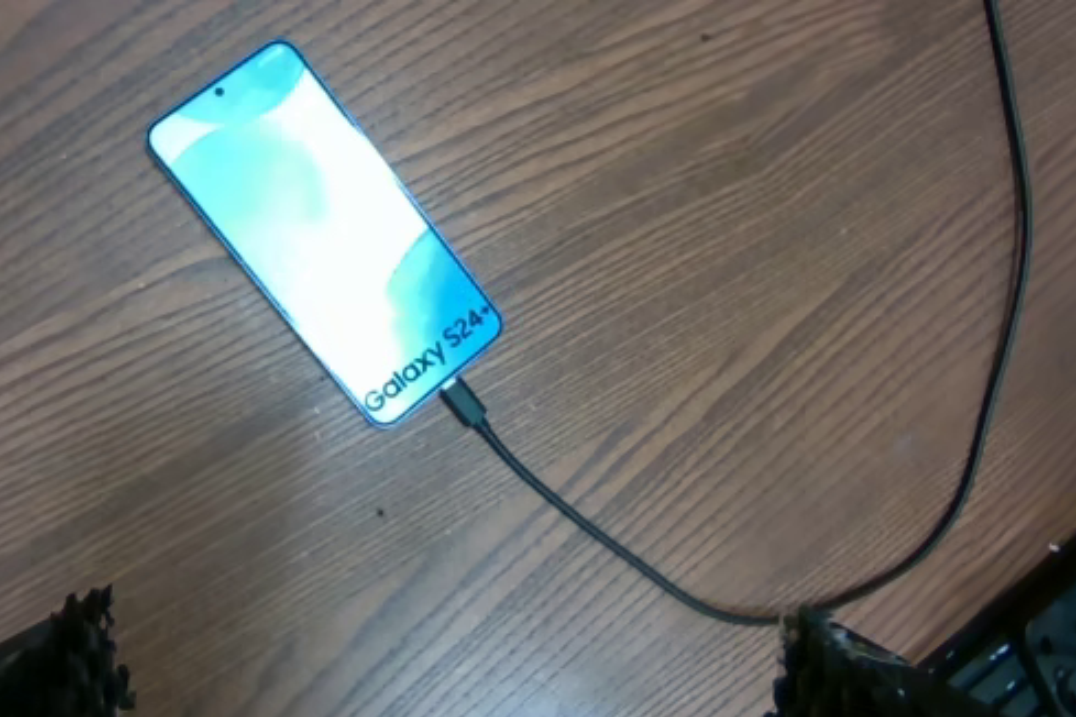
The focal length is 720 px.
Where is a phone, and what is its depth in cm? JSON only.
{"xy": [265, 152], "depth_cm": 29.8}
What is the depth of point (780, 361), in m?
0.368
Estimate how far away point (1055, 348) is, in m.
0.412
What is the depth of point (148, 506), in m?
0.296
